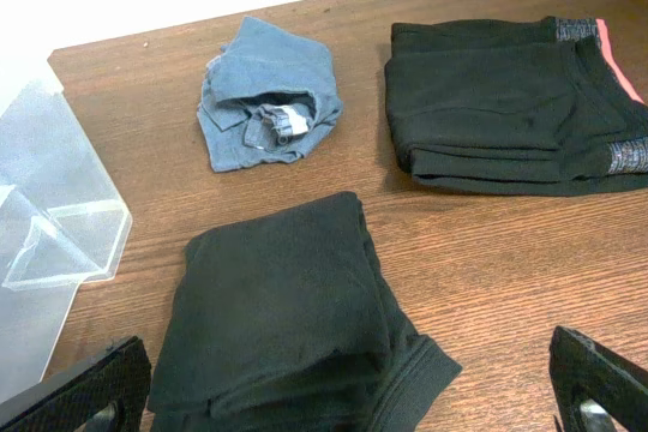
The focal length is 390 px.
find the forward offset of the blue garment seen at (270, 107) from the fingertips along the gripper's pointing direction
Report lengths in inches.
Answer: 9.6 in.
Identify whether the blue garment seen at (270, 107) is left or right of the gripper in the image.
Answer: Looks like left.
